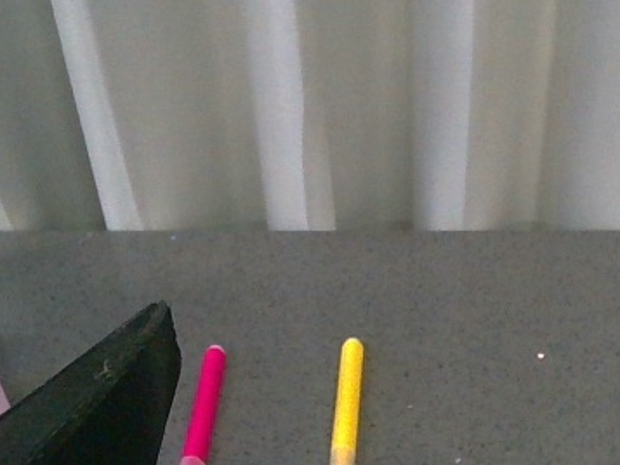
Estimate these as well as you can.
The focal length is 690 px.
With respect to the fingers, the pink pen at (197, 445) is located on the left.
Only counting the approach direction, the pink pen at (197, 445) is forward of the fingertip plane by 8.0 inches.
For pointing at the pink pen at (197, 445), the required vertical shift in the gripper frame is down.
